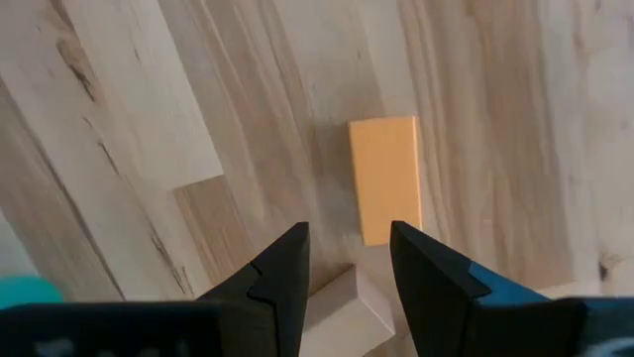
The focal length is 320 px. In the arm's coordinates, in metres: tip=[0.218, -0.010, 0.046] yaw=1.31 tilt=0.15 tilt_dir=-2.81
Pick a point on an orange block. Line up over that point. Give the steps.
Orange block: pixel (384, 178)
Spot straight below the gripper: (352, 195)
Offset right in the image ~ 0.015 m
Offset up in the image ~ 0.008 m
Image right, in the arm's axes = (cos(yaw), sin(yaw)) = (cos(1.31), sin(1.31)) = (0.258, 0.966)
Image up, in the arm's axes = (-sin(yaw), cos(yaw)) = (-0.966, 0.258)
Move = offset right * image right + offset up * image up = 0.015 * (0.258, 0.966) + 0.008 * (-0.966, 0.258) = (-0.004, 0.017) m
New position = tip + move = (0.218, -0.010) + (-0.004, 0.017) = (0.214, 0.007) m
Distance to move = sqrt((-0.004)**2 + 0.017**2) = 0.017 m
Lined up before the move (within 0.02 m)? 0.017 < 0.02, so yes
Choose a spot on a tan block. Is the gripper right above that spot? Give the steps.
Tan block: pixel (341, 302)
Spot straight below the gripper: (352, 195)
Offset right in the image ~ -0.003 m
Offset up in the image ~ -0.054 m
Image right, in the arm's axes = (cos(yaw), sin(yaw)) = (cos(1.31), sin(1.31)) = (0.258, 0.966)
Image up, in the arm's axes = (-sin(yaw), cos(yaw)) = (-0.966, 0.258)
Move = offset right * image right + offset up * image up = -0.003 * (0.258, 0.966) + (-0.054) * (-0.966, 0.258) = (0.051, -0.017) m
New position = tip + move = (0.218, -0.010) + (0.051, -0.017) = (0.269, -0.027) m
Distance to move = sqrt(0.051**2 + (-0.017)**2) = 0.054 m
Lined up (within 0.02 m)? 0.054 >= 0.02, so no
